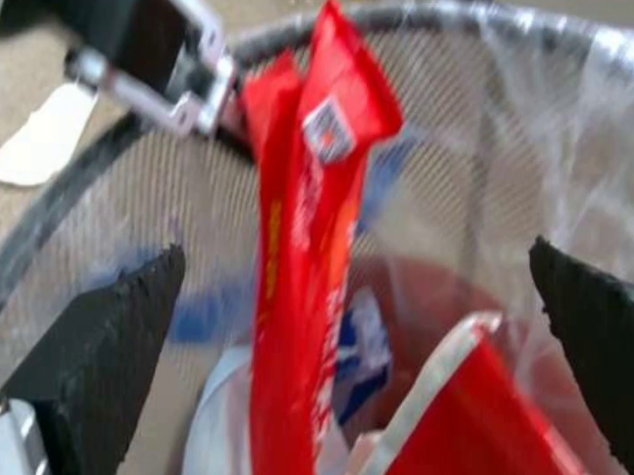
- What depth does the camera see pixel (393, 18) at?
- 20.4 cm.
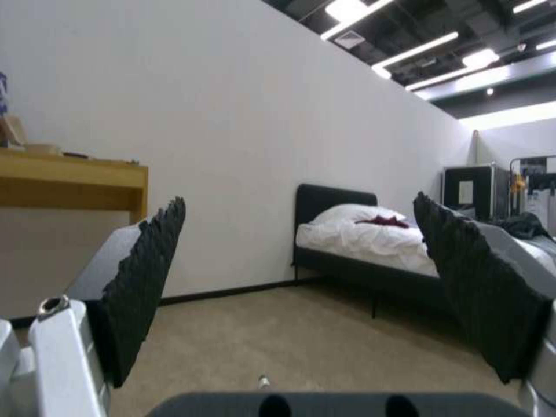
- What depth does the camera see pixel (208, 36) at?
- 240.4 cm.
